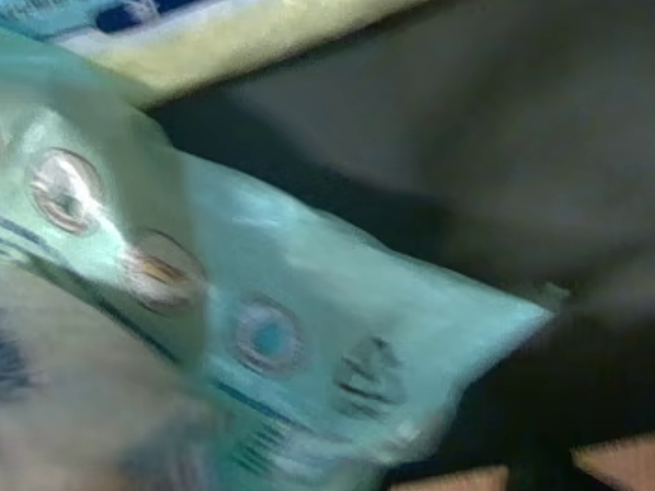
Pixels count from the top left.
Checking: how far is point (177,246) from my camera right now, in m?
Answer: 0.093 m
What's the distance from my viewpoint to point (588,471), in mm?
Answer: 132 mm
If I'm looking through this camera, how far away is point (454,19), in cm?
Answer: 10.4 cm
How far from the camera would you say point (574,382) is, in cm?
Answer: 14.1 cm
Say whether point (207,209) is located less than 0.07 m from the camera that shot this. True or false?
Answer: false
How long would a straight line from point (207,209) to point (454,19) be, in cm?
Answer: 5.1 cm
